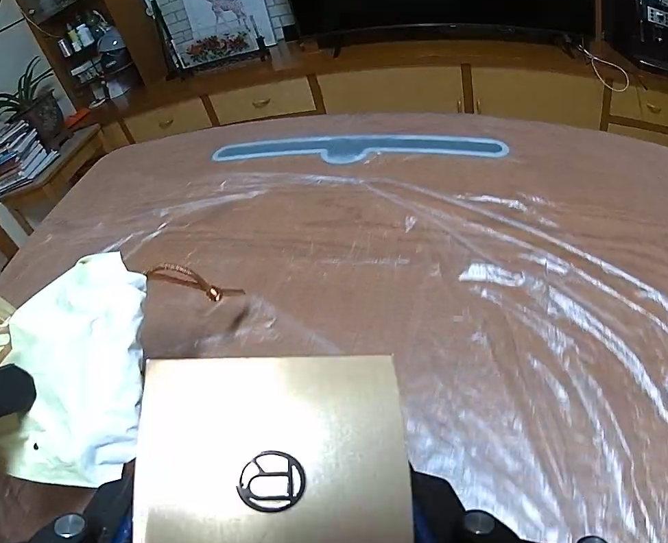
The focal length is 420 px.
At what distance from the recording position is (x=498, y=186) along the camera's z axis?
0.957 feet

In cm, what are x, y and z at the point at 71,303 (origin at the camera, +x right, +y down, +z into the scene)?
(-10.3, 0.9, 14.4)

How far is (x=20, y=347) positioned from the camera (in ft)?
0.417

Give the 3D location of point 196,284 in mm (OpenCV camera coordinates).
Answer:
(-92, 7, 273)

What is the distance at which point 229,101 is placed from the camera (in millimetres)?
1651

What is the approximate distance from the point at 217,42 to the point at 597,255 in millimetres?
1911

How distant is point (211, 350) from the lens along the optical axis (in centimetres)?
23.1

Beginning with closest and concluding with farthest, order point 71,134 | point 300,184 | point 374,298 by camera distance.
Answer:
point 374,298
point 300,184
point 71,134

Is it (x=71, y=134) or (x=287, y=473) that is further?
(x=71, y=134)

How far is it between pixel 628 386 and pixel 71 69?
2.597 meters

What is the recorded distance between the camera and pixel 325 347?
0.219 m

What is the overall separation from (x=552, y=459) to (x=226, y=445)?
150 mm

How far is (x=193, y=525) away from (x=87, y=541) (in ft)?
0.073

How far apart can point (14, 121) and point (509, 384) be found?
6.884 ft

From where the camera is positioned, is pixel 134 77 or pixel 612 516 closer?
pixel 612 516

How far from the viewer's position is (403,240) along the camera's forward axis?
0.266 meters

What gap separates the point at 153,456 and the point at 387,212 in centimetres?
23.8

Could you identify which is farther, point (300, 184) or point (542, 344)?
point (300, 184)

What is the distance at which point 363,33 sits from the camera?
1589 mm

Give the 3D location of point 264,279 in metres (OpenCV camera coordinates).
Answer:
(-0.044, 0.005, 0.264)

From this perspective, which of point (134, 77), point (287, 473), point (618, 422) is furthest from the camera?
point (134, 77)

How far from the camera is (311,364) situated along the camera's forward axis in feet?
0.301

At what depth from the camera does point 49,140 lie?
1552 mm
